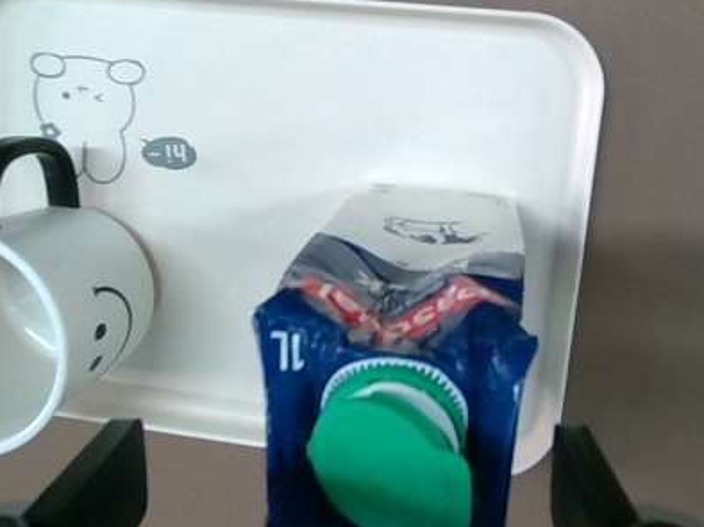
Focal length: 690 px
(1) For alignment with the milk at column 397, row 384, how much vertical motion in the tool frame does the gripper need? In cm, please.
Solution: up 2.3 cm
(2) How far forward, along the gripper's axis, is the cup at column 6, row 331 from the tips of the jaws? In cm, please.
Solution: 17.9 cm
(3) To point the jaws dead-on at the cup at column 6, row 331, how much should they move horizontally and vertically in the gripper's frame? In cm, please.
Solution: left 18.5 cm, down 3.2 cm
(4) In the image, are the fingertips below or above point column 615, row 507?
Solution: above
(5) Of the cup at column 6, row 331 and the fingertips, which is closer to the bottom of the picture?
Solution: the fingertips
